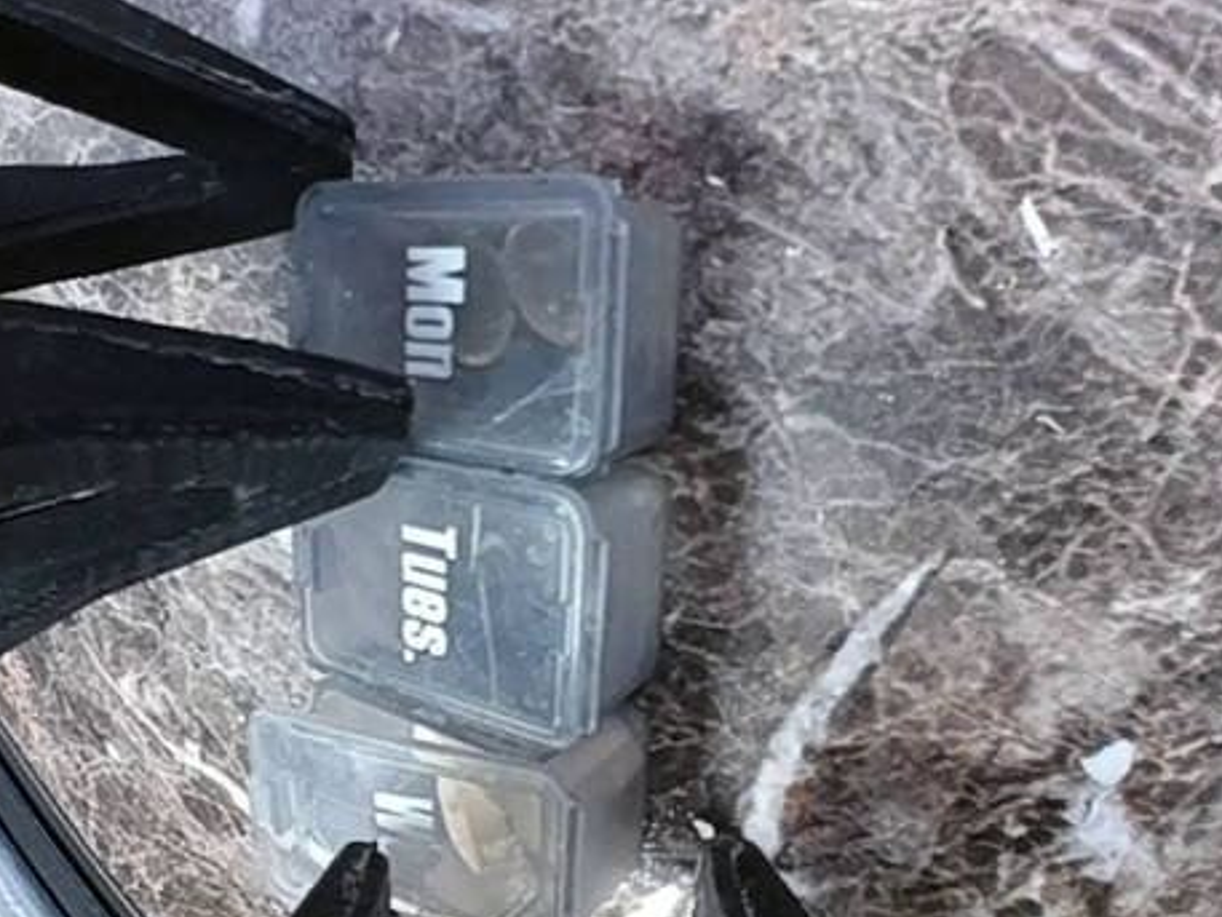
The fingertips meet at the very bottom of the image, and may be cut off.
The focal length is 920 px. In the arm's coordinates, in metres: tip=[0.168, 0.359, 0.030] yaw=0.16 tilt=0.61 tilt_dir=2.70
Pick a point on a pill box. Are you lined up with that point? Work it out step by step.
Pill box: at (520, 295)
Going straight down, the gripper lands at: (547, 883)
Offset right in the picture ≈ -0.001 m
Offset up in the picture ≈ 0.064 m
Picture right, in the arm's axes = (cos(yaw), sin(yaw)) = (cos(0.16), sin(0.16)) = (0.987, 0.159)
Picture up, in the arm's axes = (-sin(yaw), cos(yaw)) = (-0.159, 0.987)
Move = offset right · picture right + offset up · picture up = -0.001 · (0.987, 0.159) + 0.064 · (-0.159, 0.987) = (-0.011, 0.063) m
Goal = tip + move = (0.168, 0.359) + (-0.011, 0.063) = (0.157, 0.422) m
Length of the move = √((-0.011)² + 0.063²) = 0.064 m
Lined up (within 0.02 m)? 0.064 ≥ 0.02, so no
